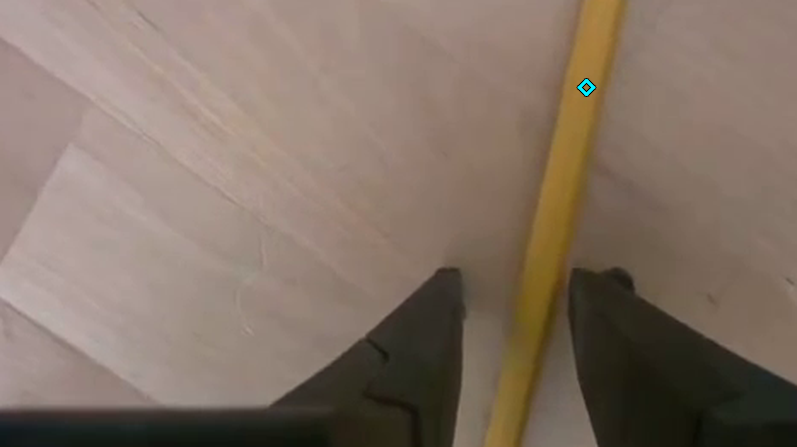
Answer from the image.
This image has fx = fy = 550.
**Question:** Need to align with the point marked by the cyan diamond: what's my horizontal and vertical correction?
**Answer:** right 0.4 inches; up 1.6 inches

